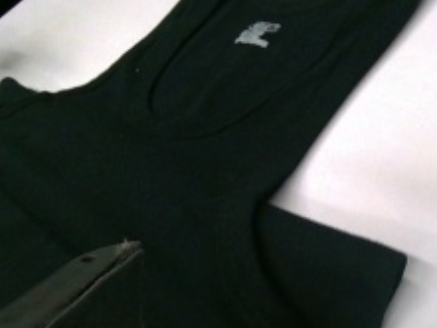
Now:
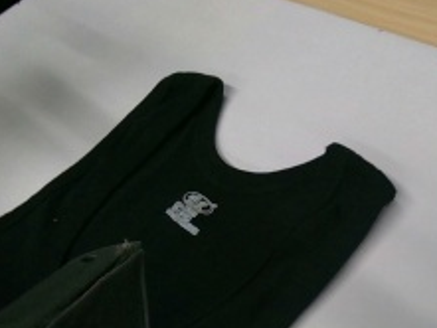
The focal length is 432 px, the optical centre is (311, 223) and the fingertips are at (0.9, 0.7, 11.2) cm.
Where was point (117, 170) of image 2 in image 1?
[186, 28]
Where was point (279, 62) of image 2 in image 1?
out of view
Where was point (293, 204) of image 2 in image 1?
[349, 3]
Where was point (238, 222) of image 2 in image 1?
[300, 29]
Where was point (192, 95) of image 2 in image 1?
out of view
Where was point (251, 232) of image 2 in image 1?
[315, 30]
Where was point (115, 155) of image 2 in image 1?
[182, 19]
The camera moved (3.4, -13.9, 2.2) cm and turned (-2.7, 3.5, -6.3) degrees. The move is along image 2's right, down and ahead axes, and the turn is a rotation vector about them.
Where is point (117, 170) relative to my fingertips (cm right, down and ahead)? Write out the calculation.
Match in image 1: (186, 28)
Lens distortion: small
Without the rotation = (186, 28) rotated by (2.7, -3.5, 6.3) degrees = (178, -16)
Parallax in y = -16 - 170 = -186 px
Pixels from centre = -16 - 223 = -239 px
Depth = (focal length · move down - pixels from centre · move ahead) / parallax = (432 · (-13.9) - (-239) · 2.2) / (-186) = (-6004.8 - (-525.8)) / (-186) = -5479 / (-186) = 29.5 cm
Right of the camera = (x - centre x) · depth / focal length = (117 - 311) · 29.5 / 432 = -13.2 cm
Down from the camera = (y - centre y) · depth / focal length = (170 - 223) · 29.5 / 432 = -3.6 cm
From the fingertips = (right, down, depth) - fingertips = (-13.2, -3.6, 29.5) - (0.9, 0.7, 11.2) = (-14.1, -4.3, 18.3) cm
If I closed now, would that point be between the fingertips? no
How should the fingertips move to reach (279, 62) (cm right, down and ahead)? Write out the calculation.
Match in image 1: out of view, so can't triangulate
Depth ≈ 32.0 cm
Right of the camera = (x - centre x) · depth / focal length = (279 - 311) · 32.0 / 432 = -2.4 cm
Down from the camera = (y - centre y) · depth / focal length = (62 - 223) · 32.0 / 432 = -11.9 cm
From the fingertips = (right, down, depth) - fingertips = (-2.4, -11.9, 32.0) - (0.9, 0.7, 11.2) = (-3.3, -12.6, 20.8) cm
If I closed now, would that point be between the fingertips? no
